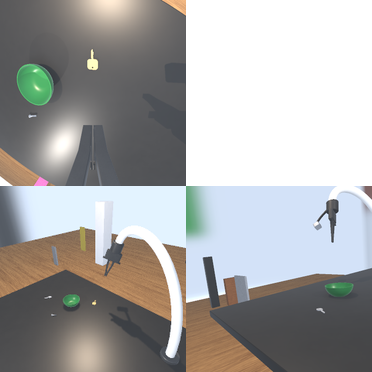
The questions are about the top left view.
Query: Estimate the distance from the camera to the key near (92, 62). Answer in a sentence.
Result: The z-distance from the camera to the key near (92, 62) is 0.369 m.
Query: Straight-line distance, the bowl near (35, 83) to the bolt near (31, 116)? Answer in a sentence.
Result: The real-world distance between the bowl near (35, 83) and the bolt near (31, 116) is approximately 0.140 m.
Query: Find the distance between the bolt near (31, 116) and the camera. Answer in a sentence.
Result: The camera sees the bolt near (31, 116) at a depth of 0.518 m.
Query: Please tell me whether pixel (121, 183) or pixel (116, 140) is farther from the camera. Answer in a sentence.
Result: Between pixel (116, 140) and pixel (121, 183), the one that lies farther from the camera is pixel (121, 183).
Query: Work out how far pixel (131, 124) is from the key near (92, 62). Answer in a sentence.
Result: The estimated distance from the key near (92, 62) to pixel (131, 124) is 0.206 m.
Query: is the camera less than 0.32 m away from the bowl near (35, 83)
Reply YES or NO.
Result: NO
